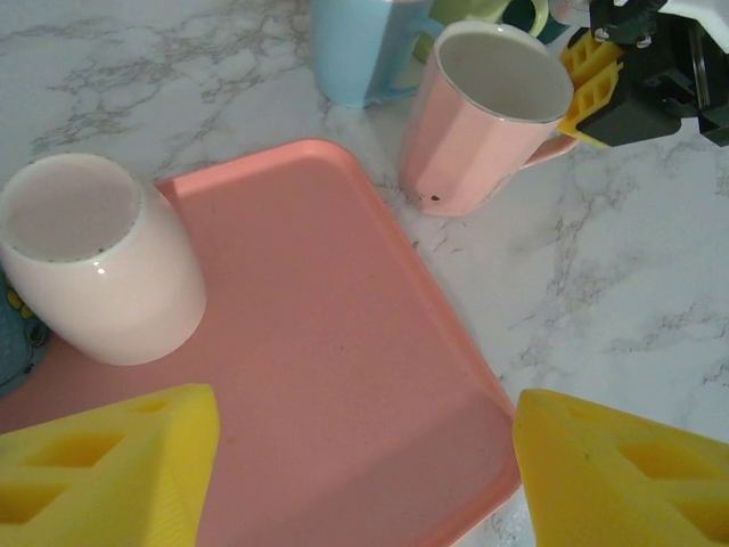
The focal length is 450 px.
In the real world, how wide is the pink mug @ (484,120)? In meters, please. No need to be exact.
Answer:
Roughly 0.08 metres.
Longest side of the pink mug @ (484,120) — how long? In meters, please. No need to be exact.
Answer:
I'd guess 0.12 metres.
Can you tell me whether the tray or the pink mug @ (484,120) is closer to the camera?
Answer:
the pink mug
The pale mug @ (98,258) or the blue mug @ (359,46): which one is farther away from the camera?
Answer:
The blue mug is further.
